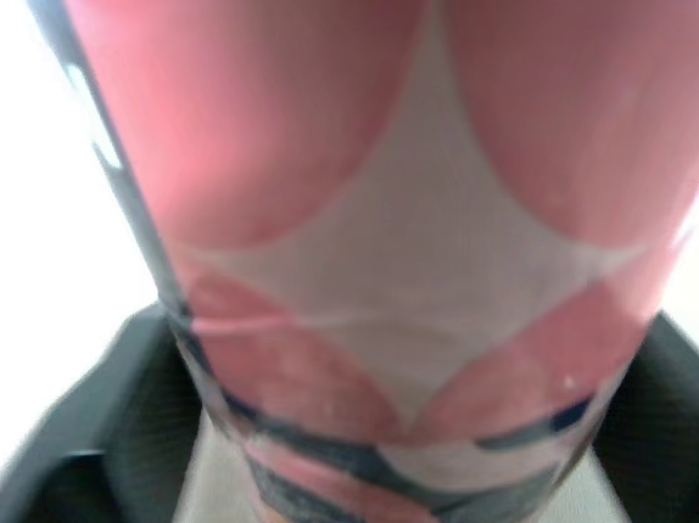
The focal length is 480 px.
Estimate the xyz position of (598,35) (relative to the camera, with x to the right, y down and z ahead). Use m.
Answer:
(0.022, -0.020, 0.041)

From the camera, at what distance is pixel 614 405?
69 mm

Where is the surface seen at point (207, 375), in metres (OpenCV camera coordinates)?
(-0.018, 0.015, 0.062)

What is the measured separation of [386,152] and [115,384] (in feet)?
0.153

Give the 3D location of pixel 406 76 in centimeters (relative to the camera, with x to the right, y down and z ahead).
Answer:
(0.5, -1.6, 4.1)

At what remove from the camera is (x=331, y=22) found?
0.039 m

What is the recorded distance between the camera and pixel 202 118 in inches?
1.78

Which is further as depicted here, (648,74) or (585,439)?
(585,439)

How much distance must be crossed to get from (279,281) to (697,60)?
47 millimetres

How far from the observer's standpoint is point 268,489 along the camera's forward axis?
2.57 inches

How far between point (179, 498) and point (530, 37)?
0.239 ft

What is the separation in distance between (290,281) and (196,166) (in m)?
0.016

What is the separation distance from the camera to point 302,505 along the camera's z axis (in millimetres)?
63

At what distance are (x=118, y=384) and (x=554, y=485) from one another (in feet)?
0.207

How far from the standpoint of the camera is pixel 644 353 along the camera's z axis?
66 mm

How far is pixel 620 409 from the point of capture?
6.8 centimetres

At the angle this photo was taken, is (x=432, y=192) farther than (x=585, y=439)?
No

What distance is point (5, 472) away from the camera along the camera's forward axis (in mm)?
56

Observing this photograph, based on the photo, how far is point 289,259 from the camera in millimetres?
51

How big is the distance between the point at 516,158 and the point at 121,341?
0.057 metres

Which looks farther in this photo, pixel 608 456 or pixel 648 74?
pixel 608 456
